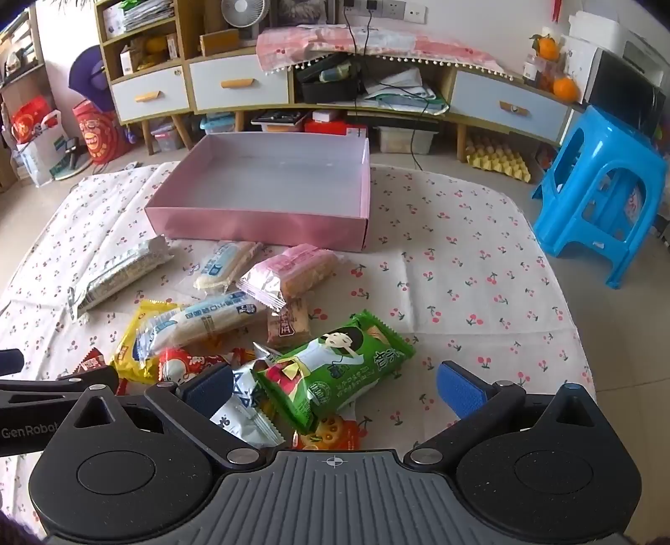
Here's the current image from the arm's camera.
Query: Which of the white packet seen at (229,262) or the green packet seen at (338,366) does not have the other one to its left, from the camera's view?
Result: the white packet
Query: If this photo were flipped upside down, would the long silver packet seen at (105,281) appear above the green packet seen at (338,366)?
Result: no
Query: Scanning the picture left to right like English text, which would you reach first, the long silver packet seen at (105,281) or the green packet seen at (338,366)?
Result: the long silver packet
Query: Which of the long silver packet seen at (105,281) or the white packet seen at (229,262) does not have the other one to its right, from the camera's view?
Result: the white packet
